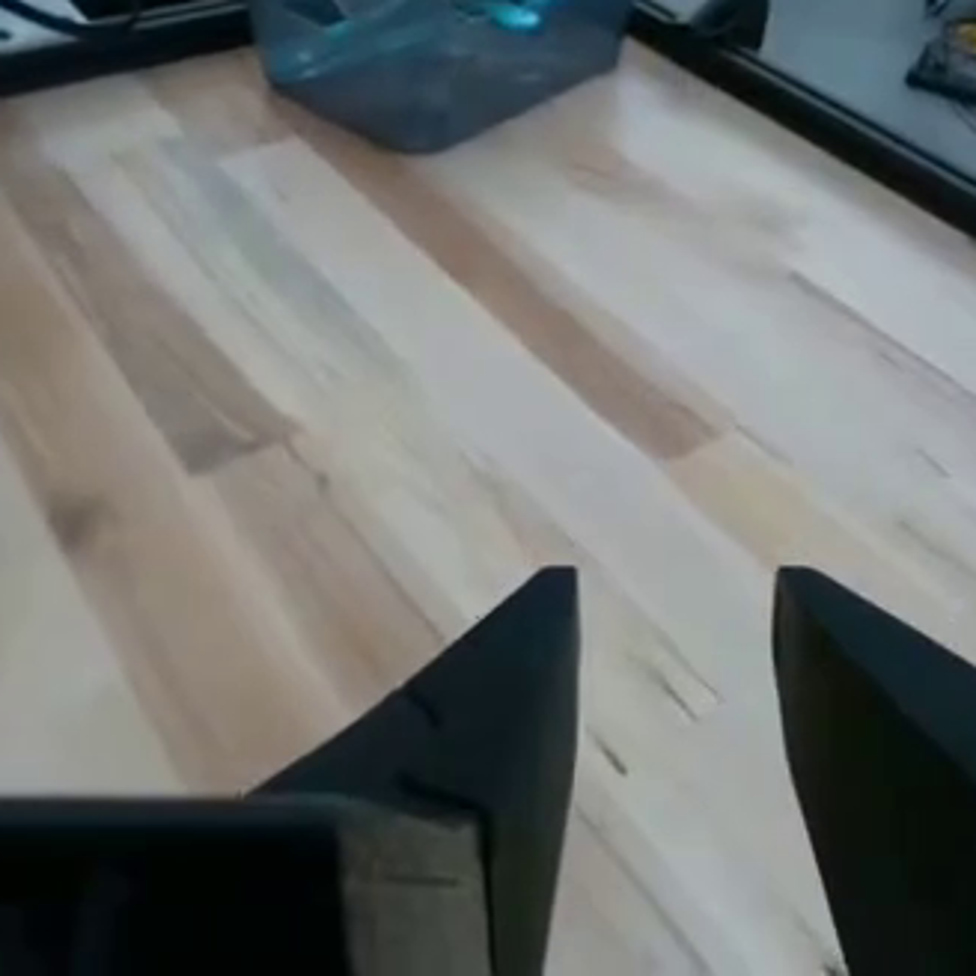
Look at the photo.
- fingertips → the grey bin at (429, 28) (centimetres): 39.2
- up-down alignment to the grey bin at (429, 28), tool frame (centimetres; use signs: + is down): -7.8
